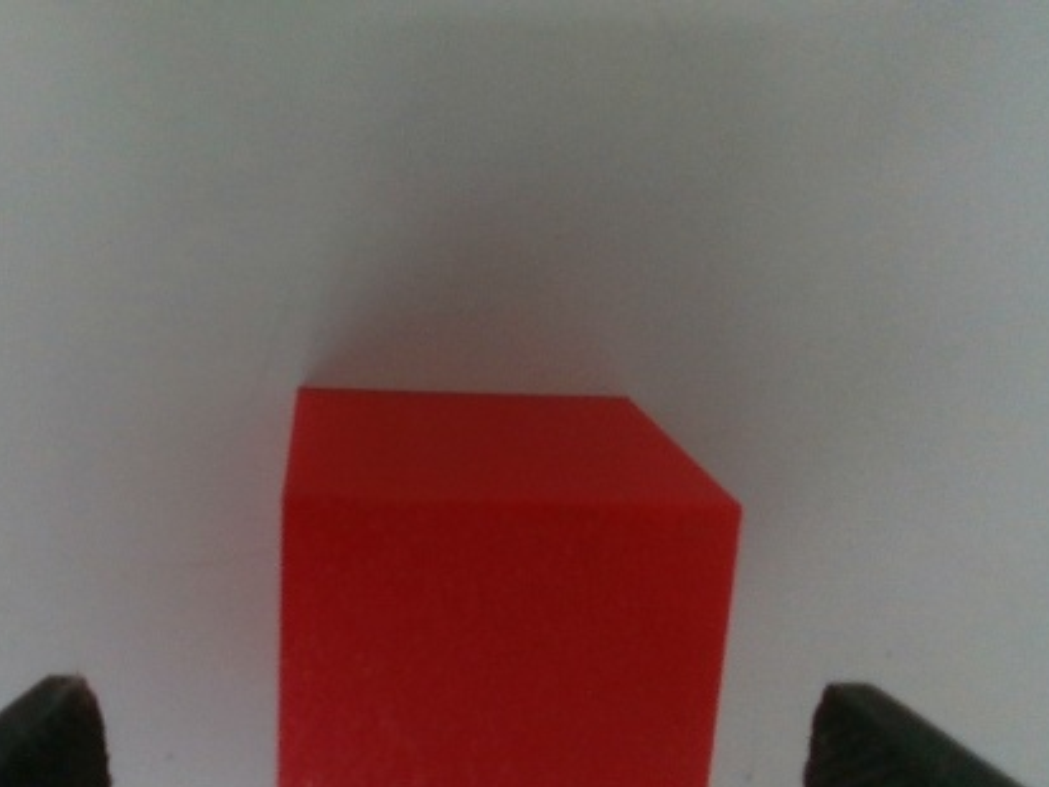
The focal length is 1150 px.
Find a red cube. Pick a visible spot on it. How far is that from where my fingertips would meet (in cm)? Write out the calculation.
Where the fingertips would meet: at (450, 772), depth: about 11.9 cm
Red cube: at (501, 646), depth: about 11.8 cm
Forward = object depth - fingertip depth = 11.8 - 11.9 = -0.1 cm
Right of the fingertips: about 0.5 cm
Down from the fingertips: about -1.3 cm
Straight-line distance = sqrt(forward^2 + right^2 + down^2) = sqrt((-0.1)^2 + 0.5^2 + (-1.3)^2) = 1.4 cm
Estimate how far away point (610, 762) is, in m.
0.12
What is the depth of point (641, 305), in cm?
15.8
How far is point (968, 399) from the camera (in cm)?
16.3
